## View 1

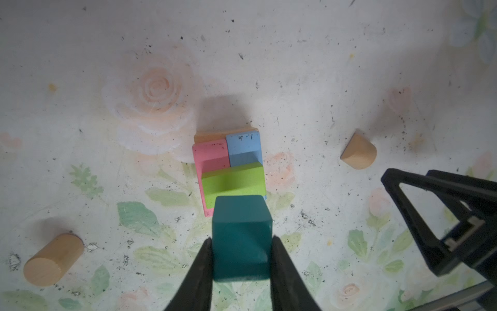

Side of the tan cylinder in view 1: left.
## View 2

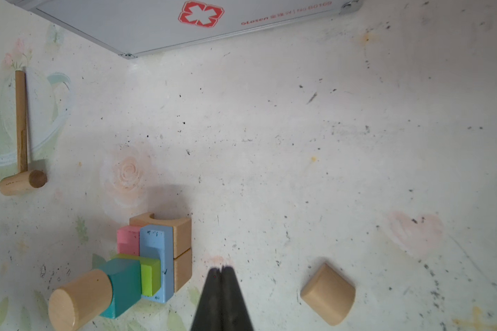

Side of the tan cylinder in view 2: left.
